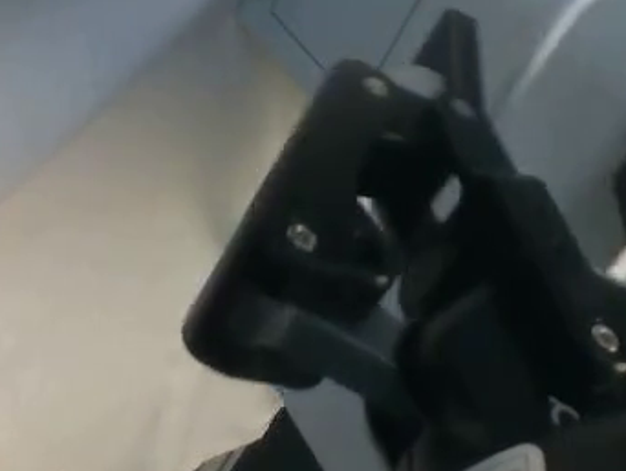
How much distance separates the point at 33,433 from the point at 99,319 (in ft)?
0.401

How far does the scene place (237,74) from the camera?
640 millimetres

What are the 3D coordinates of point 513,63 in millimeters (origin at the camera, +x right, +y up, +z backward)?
(88, 76, -486)

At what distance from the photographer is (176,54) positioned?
0.597 m

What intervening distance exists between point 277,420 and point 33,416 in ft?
1.203

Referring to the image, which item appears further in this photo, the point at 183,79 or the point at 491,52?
the point at 183,79

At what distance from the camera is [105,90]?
0.556 meters

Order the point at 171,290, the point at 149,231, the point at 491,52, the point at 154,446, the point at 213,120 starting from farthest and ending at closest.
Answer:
1. the point at 154,446
2. the point at 171,290
3. the point at 149,231
4. the point at 213,120
5. the point at 491,52

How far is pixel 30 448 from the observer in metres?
0.832

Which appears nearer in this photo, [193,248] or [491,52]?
[491,52]

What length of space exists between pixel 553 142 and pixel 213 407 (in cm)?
56.6

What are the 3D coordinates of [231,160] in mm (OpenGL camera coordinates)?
(-50, 47, -701)

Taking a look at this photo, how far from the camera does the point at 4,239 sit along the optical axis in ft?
2.064

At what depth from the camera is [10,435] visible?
796 millimetres

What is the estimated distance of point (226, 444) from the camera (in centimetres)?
105.7

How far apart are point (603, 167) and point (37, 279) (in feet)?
1.184

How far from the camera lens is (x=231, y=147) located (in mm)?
691

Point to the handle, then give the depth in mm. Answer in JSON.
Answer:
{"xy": [584, 10], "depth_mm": 457}
